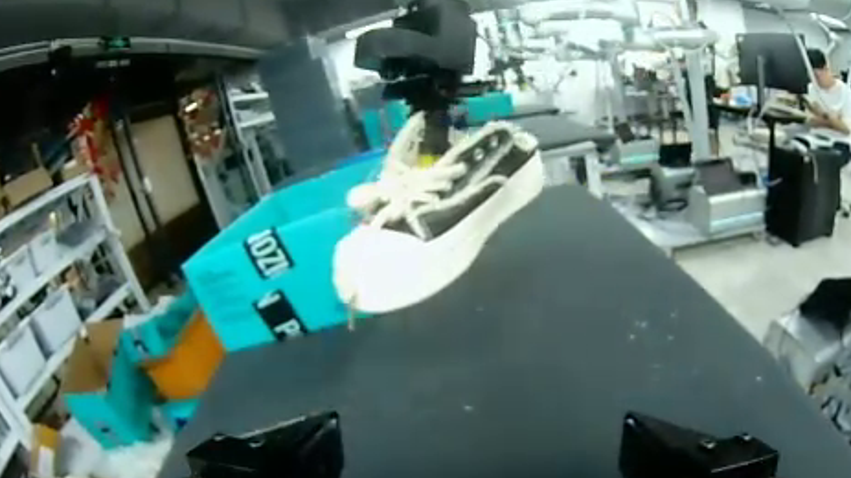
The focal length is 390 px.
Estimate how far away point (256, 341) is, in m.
0.51
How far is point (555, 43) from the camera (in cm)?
212.9
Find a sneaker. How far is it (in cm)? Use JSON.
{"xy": [434, 214], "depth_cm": 28.4}
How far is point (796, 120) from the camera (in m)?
1.52
